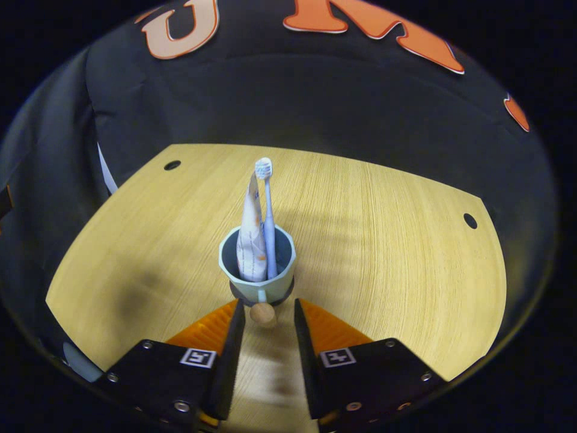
1. How far does the camera sit from the spot at (103,156)? Give it in cm. Return JSON.
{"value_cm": 42.2}
2. From where this photo was taken, how far away is the spot at (192,353)? Give it in cm. Return JSON.
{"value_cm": 5.8}
3. Along the viewing direction, how far away is the spot at (371,326)? Give it in cm. Return JSON.
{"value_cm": 21.3}
